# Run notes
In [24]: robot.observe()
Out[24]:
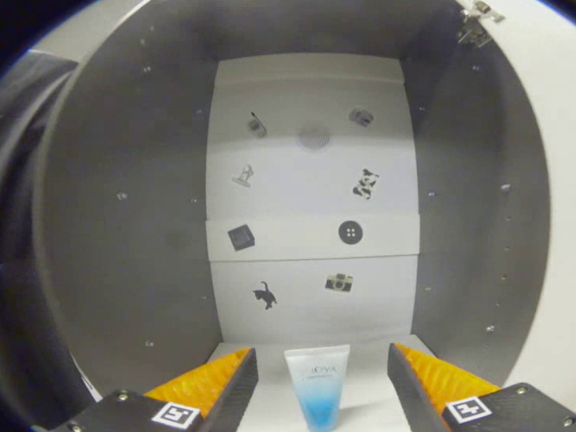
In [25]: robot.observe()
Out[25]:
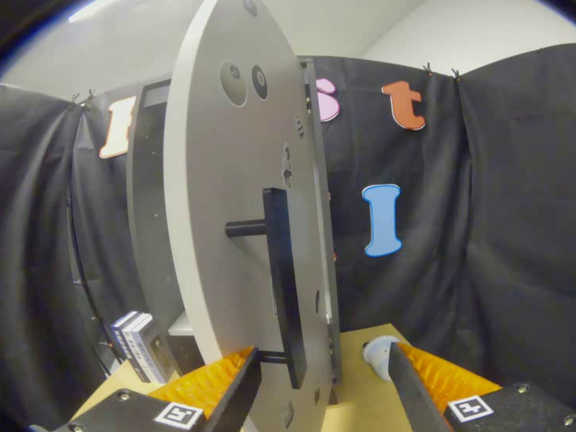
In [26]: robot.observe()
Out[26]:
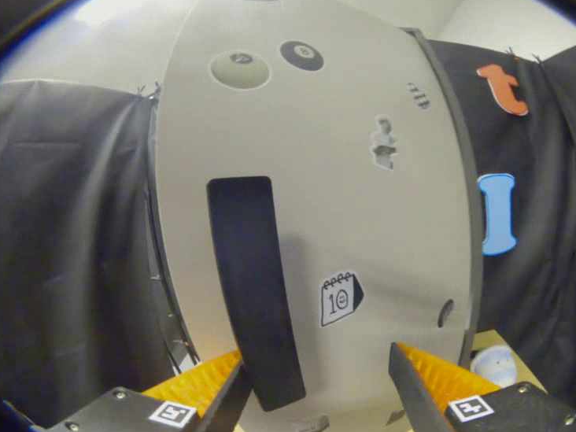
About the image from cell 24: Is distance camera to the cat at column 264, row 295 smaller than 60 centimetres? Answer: Yes.
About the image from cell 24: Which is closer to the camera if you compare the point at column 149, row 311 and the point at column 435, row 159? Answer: The point at column 149, row 311.
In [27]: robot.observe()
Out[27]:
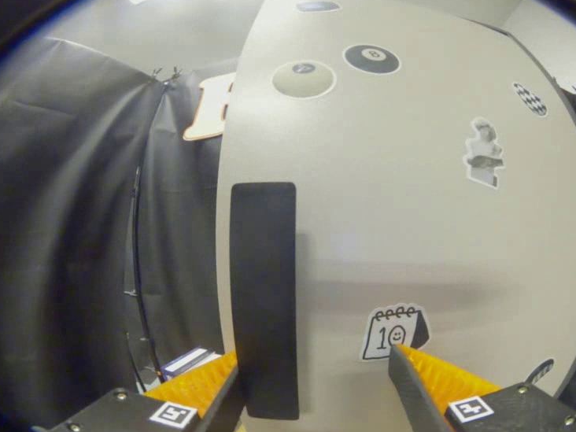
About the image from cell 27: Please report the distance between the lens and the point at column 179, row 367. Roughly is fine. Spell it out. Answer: Forty-three centimetres.
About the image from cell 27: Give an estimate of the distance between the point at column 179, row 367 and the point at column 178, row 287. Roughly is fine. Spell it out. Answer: Thirty-three centimetres.
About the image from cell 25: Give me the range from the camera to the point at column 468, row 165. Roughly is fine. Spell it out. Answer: Ninety-five centimetres.
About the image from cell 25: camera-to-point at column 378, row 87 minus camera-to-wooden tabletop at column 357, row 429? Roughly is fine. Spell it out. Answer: Fifty-three centimetres.
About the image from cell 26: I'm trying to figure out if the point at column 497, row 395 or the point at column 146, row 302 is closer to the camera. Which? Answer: The point at column 497, row 395.
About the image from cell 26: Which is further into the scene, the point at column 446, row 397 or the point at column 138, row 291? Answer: The point at column 138, row 291.
